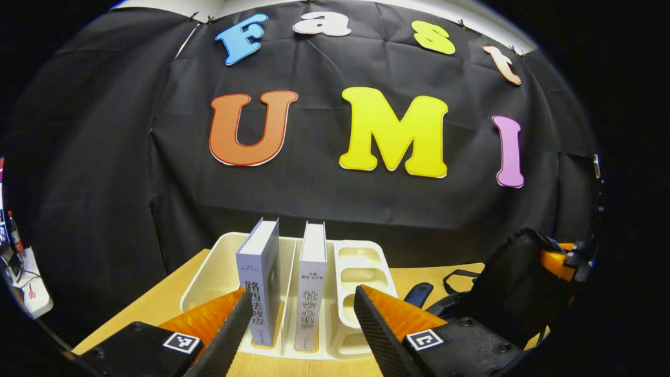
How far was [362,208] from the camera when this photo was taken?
572 mm

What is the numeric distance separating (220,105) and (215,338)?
0.672m

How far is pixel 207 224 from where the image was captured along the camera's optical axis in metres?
0.559

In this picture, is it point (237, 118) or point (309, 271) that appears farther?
point (237, 118)

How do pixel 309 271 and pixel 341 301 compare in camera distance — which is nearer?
pixel 309 271

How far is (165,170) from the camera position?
52.0 cm

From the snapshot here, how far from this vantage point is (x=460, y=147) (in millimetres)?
553

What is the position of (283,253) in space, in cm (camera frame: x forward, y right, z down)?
(37.0, -9.8, 14.4)

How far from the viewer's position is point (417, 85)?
0.542 metres

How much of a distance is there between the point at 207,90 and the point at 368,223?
0.714 meters

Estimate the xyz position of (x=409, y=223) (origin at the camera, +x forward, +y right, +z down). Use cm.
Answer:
(56.9, 22.2, 11.1)

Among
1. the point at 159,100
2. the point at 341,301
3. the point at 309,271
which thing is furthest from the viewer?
the point at 159,100

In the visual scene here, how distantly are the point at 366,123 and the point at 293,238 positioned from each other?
0.406 meters

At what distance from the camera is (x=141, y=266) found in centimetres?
43.4

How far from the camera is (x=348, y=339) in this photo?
226 mm

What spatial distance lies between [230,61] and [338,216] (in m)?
0.709

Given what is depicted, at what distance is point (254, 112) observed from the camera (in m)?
0.536

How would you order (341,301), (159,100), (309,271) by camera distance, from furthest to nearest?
(159,100) > (341,301) > (309,271)

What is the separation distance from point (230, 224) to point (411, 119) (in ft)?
2.158

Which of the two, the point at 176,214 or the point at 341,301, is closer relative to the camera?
the point at 341,301

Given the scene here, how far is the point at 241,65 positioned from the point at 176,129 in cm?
33.1

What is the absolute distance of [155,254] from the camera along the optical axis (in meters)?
0.506

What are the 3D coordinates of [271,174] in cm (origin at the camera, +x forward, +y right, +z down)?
(55.5, -17.9, -4.8)
